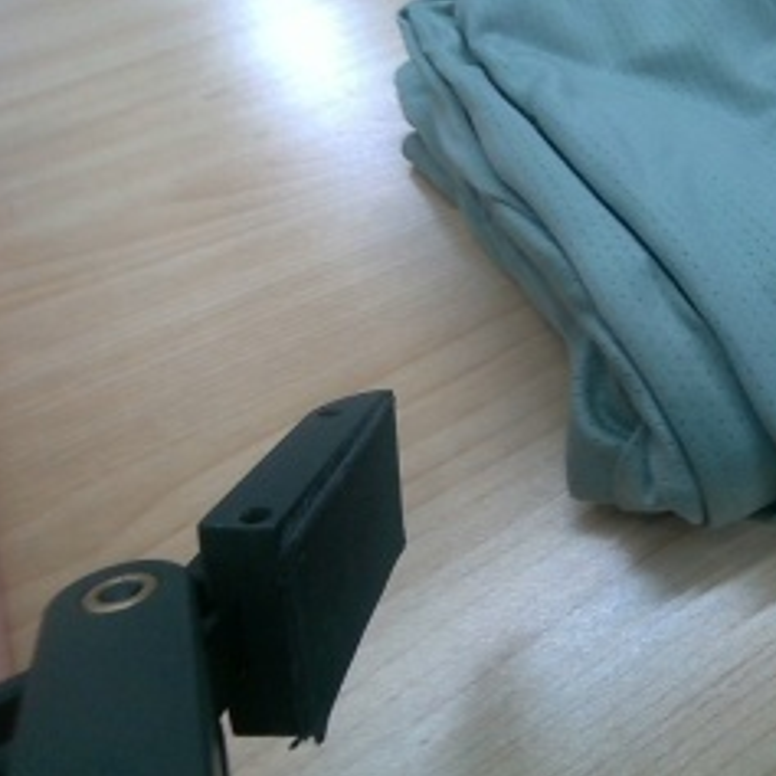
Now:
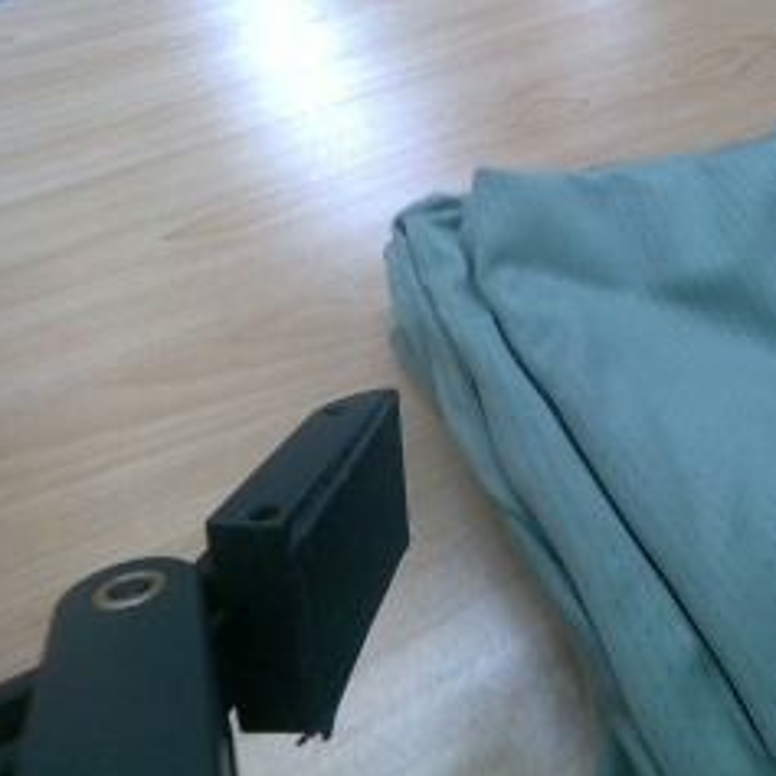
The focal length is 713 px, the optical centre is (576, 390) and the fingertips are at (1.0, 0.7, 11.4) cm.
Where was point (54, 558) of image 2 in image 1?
[128, 320]
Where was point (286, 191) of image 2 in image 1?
[308, 58]
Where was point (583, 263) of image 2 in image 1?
[560, 38]
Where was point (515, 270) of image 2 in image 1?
[501, 36]
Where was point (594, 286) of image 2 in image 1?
[570, 57]
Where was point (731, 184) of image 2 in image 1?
out of view
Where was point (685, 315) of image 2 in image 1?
[651, 83]
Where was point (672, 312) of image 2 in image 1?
[639, 80]
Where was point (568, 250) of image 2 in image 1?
[546, 26]
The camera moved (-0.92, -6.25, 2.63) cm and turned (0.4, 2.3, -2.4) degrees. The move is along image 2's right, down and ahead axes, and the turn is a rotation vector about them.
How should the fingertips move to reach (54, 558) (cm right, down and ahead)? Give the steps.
Same point in image 1: (128, 320)
Lens distortion: small
Corrected for the turn = (128, 320) rotated by (-0.4, -2.3, 2.4) degrees = (91, 303)
Shift in y = 303 - 558 = -255 px
Pixels from centre = 303 - 390 = -87 px
Depth = (focal length · move down - pixels from centre · move ahead) / shift = (713 · (-6.25) - (-87) · 2.63) / (-255) = (-4456.25 - (-228.81)) / (-255) = -4227.44 / (-255) = 16.6 cm
Right of the camera ≈ -12.3 cm
Down from the camera ≈ 4.0 cm
From the fingertips = (right, down, depth) - fingertips = (-12.3, 4.0, 16.6) - (1.0, 0.7, 11.4) = (-13.3, 3.3, 5.2) cm
Would the fingertips close on that exact spot? no
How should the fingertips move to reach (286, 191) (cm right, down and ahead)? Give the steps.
Same point in image 1: (308, 58)
Lens distortion: small
Corrected for the turn = (308, 58) rotated by (-0.4, -2.3, 2.4) degrees = (290, 47)
Shift in y = 47 - 191 = -144 px
Pixels from centre = 47 - 390 = -343 px
Depth = (focal length · move down - pixels from centre · move ahead) / shift = (713 · (-6.25) - (-343) · 2.63) / (-144) = (-4456.25 - (-902.09)) / (-144) = -3554.16 / (-144) = 24.7 cm
Right of the camera = (x - centre x) · depth / focal length = (286 - 576) · 24.7 / 713 = -10.0 cm
Down from the camera = (y - centre y) · depth / focal length = (191 - 390) · 24.7 / 713 = -6.9 cm
From the fingertips = (right, down, depth) - fingertips = (-10.0, -6.9, 24.7) - (1.0, 0.7, 11.4) = (-11.0, -7.6, 13.3) cm
Would the fingertips close on that exact spot? no
